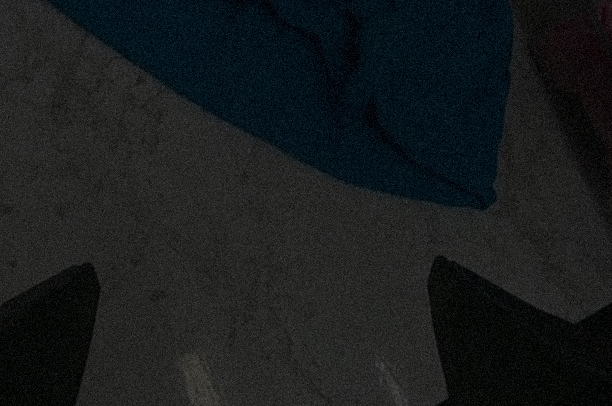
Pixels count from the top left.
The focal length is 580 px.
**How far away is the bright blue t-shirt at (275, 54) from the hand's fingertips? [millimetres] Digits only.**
332

